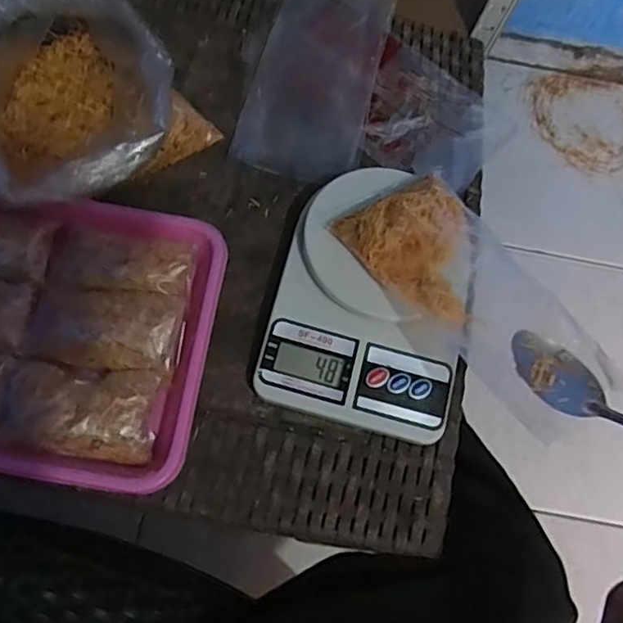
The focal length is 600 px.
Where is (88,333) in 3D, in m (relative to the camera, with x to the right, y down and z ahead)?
(-0.138, 0.014, 0.362)

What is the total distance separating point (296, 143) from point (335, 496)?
264 millimetres

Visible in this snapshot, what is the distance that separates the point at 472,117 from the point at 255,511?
1.163 ft

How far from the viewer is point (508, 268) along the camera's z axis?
927 mm

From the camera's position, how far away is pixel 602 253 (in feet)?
3.230

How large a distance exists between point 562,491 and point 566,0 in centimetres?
82.6

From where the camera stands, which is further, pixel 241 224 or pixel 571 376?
pixel 241 224

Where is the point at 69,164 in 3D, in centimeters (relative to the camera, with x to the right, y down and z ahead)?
(-15.6, -9.5, 37.2)

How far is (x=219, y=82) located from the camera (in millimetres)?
479

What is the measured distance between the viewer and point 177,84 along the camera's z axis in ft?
1.556

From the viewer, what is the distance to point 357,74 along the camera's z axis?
19.30 inches

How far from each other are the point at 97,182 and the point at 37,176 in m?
0.039

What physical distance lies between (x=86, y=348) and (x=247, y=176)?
0.180 meters

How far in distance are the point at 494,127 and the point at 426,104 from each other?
0.607 meters

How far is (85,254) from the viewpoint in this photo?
389 millimetres

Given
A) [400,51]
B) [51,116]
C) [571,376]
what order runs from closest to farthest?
[571,376] → [51,116] → [400,51]

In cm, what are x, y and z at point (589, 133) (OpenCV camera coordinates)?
(49.0, -31.5, 106.9)

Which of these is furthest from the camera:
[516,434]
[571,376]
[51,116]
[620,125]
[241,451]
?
[620,125]

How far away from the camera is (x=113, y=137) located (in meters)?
0.392

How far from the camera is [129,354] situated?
1.216ft

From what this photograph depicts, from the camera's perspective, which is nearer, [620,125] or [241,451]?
[241,451]

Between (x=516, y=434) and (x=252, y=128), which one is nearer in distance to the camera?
(x=252, y=128)

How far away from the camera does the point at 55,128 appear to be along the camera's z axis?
428 millimetres
